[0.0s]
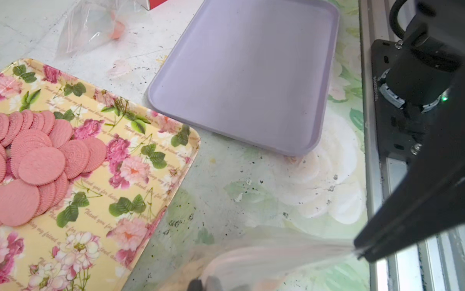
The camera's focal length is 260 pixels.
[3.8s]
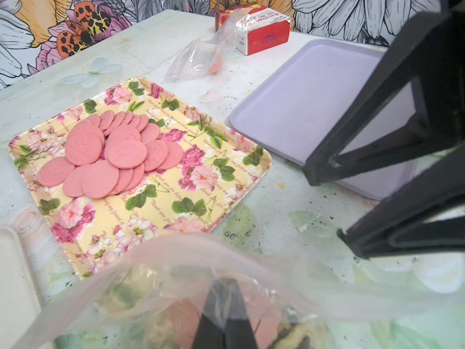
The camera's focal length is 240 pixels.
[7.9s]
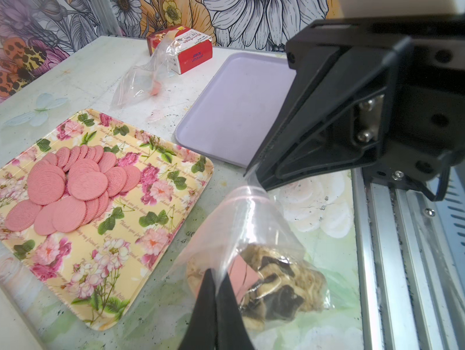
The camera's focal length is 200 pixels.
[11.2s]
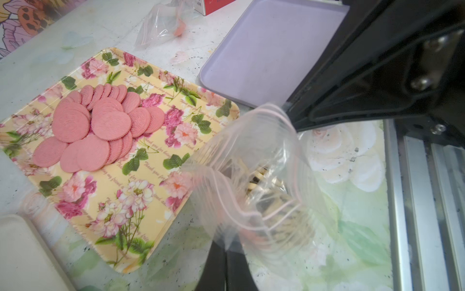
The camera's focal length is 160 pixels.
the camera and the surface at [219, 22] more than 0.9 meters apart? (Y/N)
N.
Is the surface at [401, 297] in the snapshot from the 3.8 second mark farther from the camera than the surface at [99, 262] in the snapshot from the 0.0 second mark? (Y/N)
N.
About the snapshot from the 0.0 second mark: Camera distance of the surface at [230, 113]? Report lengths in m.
Approximately 0.334 meters.
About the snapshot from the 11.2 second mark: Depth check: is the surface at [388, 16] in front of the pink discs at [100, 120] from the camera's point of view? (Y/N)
Y.
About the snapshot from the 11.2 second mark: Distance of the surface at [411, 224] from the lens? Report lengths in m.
Approximately 0.166 meters.
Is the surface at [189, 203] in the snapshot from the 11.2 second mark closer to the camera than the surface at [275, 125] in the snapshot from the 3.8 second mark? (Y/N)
Y.
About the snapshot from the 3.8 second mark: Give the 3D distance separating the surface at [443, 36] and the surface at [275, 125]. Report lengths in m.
Approximately 0.240 meters.
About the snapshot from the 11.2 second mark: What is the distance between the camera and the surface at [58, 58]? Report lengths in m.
Approximately 0.332 meters.
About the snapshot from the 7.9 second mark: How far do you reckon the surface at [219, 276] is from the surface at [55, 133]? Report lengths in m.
Approximately 0.402 meters.
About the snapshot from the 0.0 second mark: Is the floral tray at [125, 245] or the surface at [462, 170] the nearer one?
The surface at [462, 170].
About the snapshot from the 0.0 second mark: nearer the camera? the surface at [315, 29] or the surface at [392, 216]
The surface at [392, 216].
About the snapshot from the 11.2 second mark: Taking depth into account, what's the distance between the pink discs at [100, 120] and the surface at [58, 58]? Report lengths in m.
Approximately 0.249 meters.
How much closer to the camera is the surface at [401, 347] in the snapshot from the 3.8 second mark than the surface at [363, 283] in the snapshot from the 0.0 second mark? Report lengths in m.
0.063 meters.
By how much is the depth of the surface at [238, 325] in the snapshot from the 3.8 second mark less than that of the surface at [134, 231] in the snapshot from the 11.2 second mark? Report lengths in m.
0.102 meters.
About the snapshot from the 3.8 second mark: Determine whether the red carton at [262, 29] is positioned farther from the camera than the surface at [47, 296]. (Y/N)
Y.
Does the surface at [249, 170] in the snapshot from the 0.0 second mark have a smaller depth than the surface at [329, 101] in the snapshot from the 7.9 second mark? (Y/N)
N.
